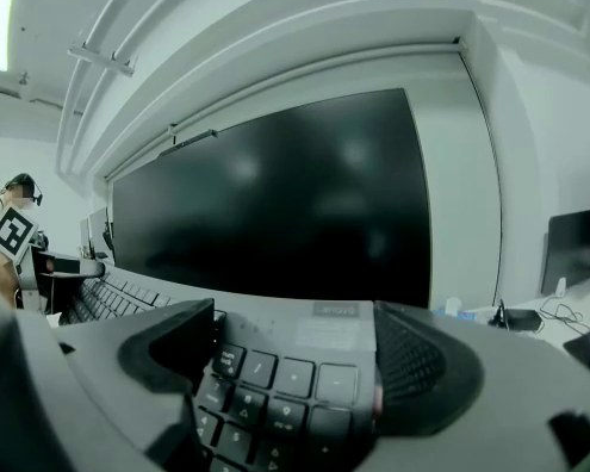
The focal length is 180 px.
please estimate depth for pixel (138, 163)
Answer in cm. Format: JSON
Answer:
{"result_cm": 131.1}
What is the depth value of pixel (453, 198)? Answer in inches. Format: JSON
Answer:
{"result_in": 22.6}
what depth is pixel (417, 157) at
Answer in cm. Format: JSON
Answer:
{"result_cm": 12.7}
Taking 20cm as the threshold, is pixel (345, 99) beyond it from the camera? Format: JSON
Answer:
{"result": false}
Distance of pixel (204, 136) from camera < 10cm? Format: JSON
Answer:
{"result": false}
